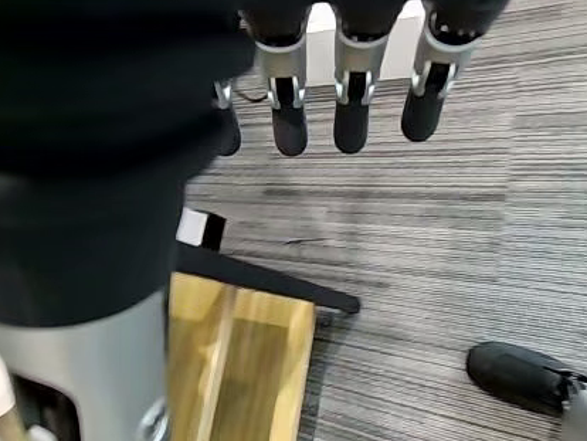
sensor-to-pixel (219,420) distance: 526 mm
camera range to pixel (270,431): 508 mm
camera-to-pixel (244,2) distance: 62 mm
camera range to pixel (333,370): 601 mm
